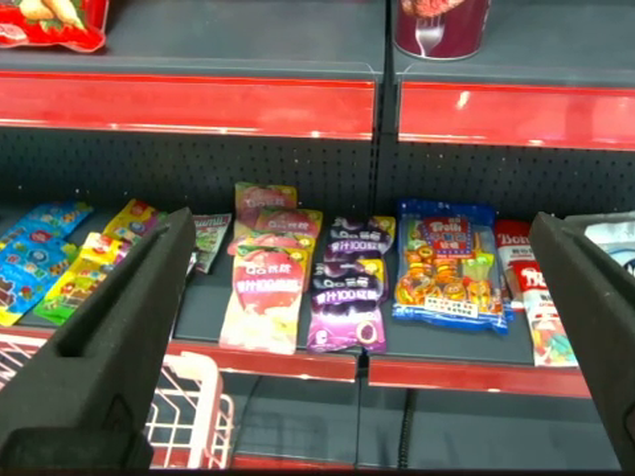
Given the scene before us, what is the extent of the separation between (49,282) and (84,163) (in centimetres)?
22.3

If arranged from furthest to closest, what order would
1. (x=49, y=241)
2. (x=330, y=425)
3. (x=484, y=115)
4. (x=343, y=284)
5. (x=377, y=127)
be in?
(x=330, y=425) > (x=49, y=241) > (x=343, y=284) > (x=377, y=127) > (x=484, y=115)

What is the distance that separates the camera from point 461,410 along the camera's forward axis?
956mm

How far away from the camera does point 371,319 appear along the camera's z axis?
0.629 meters

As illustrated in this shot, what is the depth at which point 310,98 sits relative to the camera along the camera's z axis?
0.348m

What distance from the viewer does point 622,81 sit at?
1.037 feet

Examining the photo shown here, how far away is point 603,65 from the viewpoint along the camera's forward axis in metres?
0.332

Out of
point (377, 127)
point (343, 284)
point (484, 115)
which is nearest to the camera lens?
point (484, 115)

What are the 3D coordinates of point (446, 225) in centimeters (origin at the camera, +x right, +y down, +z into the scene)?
(21.3, -2.0, 71.9)

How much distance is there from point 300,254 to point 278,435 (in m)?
0.472

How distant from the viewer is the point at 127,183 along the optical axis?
2.746ft

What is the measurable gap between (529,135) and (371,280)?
0.373 metres

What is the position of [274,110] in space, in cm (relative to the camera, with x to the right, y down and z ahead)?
(-3.5, -10.4, 36.0)

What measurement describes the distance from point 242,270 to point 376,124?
0.380m

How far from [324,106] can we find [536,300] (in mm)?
463

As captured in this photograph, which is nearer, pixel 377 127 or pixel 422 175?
pixel 377 127

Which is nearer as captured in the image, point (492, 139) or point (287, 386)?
point (492, 139)

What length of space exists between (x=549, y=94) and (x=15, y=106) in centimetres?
45.1

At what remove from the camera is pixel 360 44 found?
14.03 inches

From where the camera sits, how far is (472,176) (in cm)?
73.0

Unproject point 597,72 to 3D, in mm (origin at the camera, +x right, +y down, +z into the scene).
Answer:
(211, -125, 325)

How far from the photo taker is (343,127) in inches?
14.12

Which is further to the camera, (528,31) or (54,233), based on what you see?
(54,233)
